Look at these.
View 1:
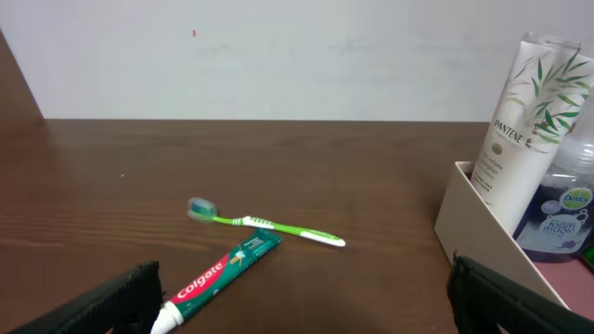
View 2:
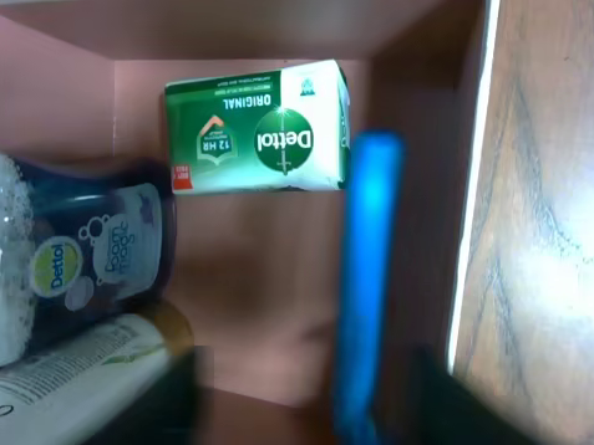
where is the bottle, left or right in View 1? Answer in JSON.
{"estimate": "right"}

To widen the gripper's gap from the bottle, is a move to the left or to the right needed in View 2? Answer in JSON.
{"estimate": "right"}

